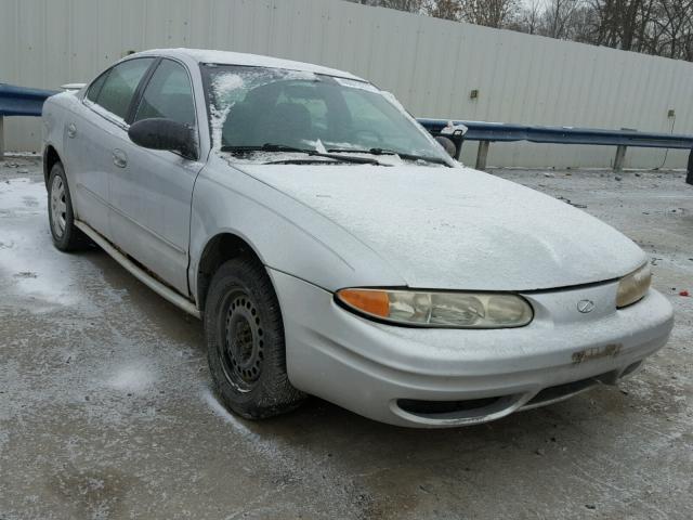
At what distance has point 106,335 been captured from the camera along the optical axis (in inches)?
141

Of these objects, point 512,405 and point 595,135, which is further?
point 595,135

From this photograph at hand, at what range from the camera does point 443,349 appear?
86.4 inches

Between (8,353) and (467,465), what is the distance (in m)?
2.27

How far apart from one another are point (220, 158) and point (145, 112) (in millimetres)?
1002

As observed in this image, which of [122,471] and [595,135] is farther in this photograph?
[595,135]

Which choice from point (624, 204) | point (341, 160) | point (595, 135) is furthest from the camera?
point (595, 135)

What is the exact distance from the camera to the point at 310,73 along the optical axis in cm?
393

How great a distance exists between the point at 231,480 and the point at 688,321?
351cm

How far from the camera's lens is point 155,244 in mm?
3432

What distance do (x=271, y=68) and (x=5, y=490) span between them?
251cm

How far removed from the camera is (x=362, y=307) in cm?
224

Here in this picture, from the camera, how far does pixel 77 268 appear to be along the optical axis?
4625 mm

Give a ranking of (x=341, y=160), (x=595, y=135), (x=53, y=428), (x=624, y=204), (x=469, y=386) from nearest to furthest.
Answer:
(x=469, y=386), (x=53, y=428), (x=341, y=160), (x=624, y=204), (x=595, y=135)

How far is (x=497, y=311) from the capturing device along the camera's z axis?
7.58 feet

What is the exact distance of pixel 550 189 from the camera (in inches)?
412

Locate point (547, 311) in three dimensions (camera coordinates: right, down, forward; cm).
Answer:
(72, 18, 237)

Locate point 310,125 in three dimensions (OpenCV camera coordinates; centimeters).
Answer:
(-19, -72, 354)

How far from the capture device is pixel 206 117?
3.28 metres

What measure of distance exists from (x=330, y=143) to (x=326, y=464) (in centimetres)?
167

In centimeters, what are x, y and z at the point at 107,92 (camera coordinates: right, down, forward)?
(-160, -112, 443)

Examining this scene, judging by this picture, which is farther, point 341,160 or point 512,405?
point 341,160

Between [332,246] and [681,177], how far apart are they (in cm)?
1398
